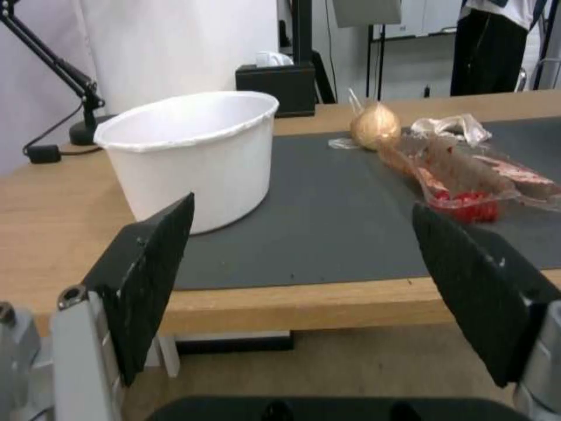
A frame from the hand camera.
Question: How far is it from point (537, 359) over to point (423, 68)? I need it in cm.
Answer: 305.3 centimetres

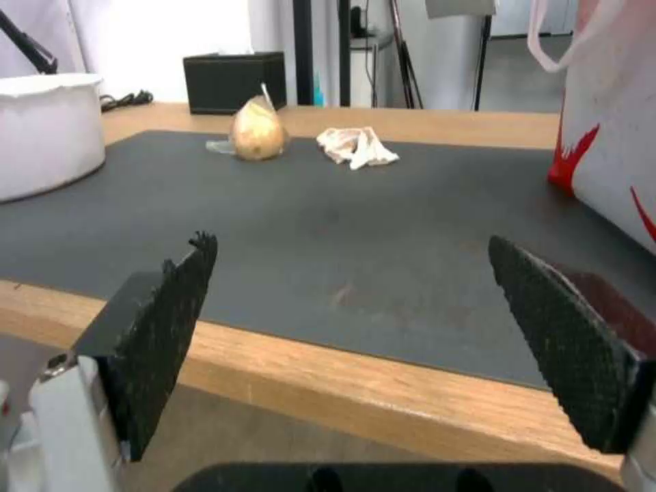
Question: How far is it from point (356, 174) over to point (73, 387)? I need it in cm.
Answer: 39.7 centimetres

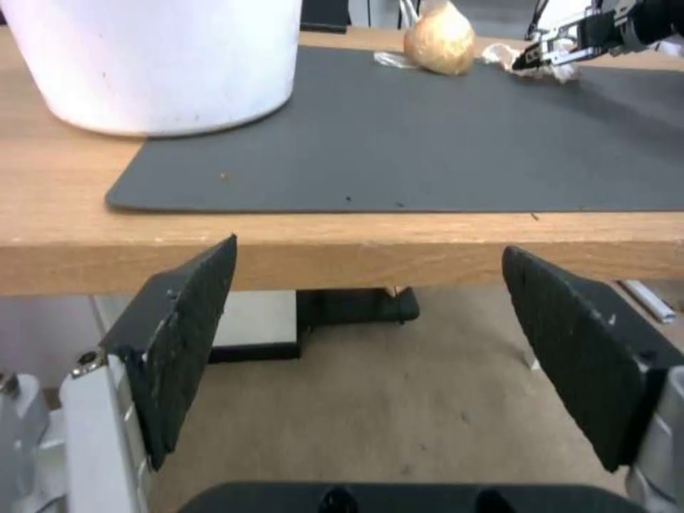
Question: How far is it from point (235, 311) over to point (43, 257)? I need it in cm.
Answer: 87.9 centimetres

